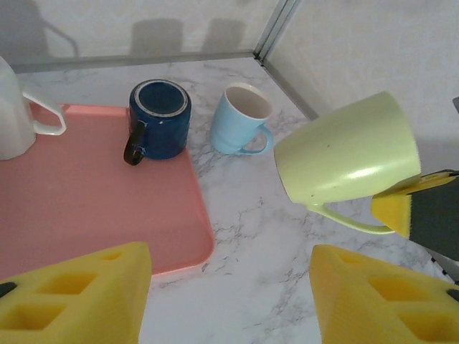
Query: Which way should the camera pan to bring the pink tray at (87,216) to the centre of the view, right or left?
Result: left
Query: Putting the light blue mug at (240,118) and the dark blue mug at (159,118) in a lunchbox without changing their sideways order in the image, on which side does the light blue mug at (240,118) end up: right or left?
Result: right
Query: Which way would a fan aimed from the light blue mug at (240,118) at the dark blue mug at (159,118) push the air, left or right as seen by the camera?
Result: left
